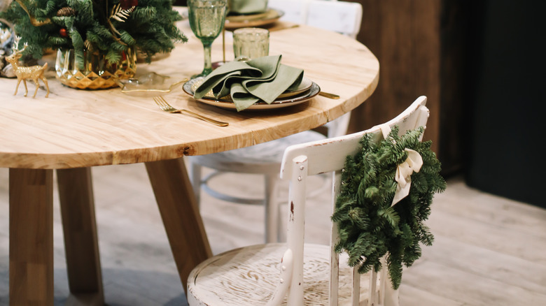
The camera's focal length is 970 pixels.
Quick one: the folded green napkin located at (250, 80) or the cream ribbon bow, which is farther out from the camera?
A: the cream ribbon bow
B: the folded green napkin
B: the folded green napkin
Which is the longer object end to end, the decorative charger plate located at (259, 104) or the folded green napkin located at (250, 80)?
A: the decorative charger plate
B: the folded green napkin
A: the decorative charger plate
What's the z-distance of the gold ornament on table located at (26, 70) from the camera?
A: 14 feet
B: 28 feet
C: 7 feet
C: 7 feet
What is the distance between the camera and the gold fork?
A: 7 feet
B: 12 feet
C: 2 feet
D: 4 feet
A: 7 feet
